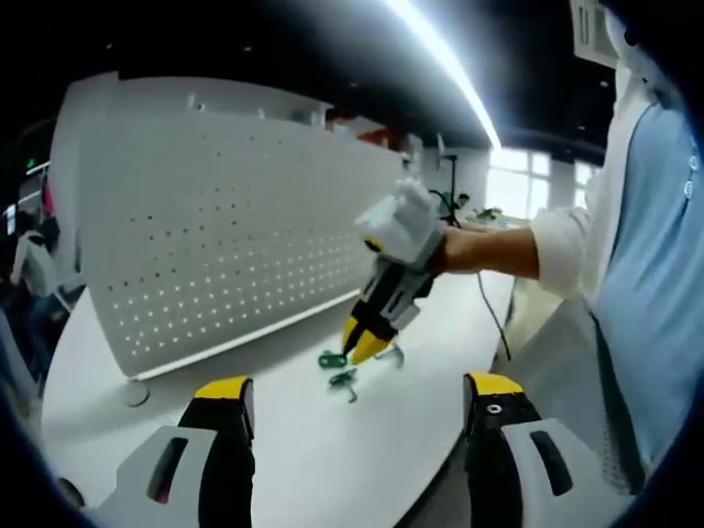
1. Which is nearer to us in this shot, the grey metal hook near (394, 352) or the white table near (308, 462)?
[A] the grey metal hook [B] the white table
B
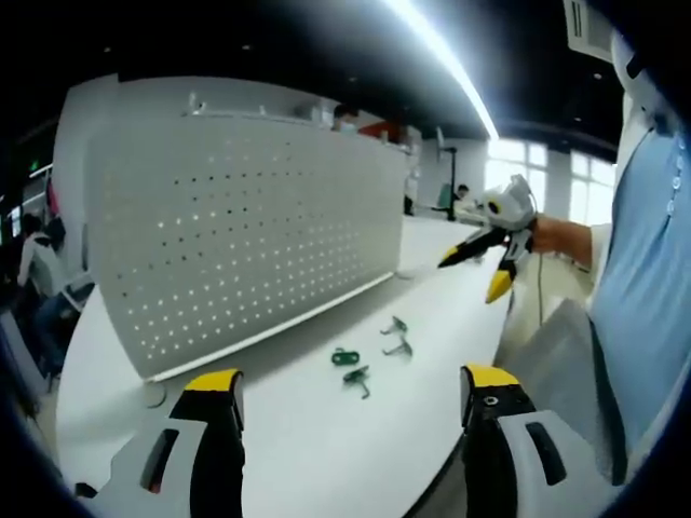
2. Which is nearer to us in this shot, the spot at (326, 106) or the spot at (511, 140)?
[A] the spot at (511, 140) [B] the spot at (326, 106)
B
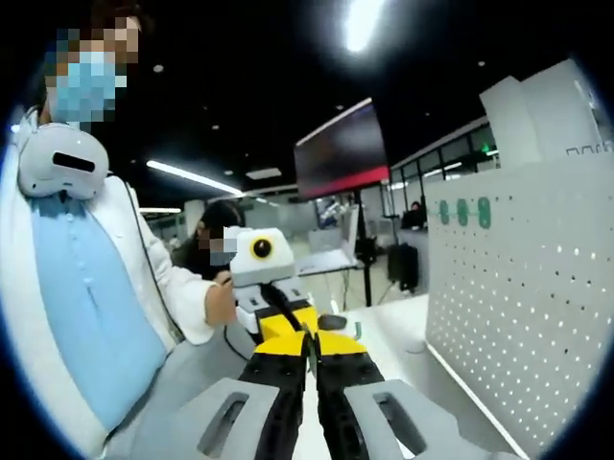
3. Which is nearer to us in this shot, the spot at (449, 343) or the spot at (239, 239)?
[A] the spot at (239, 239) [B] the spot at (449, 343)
A
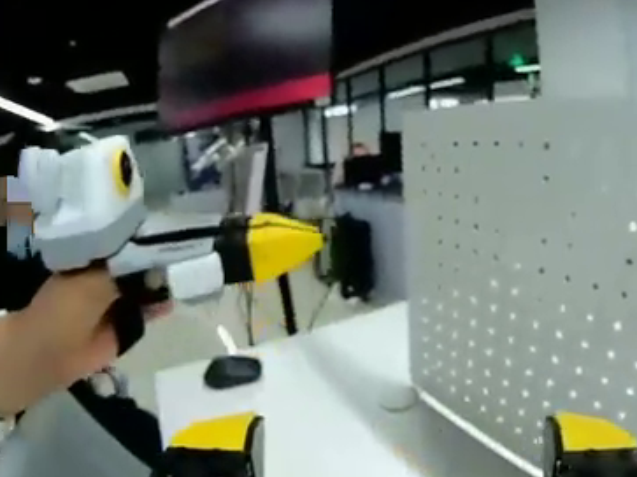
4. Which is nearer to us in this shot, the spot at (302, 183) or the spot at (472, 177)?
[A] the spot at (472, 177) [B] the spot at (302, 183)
A
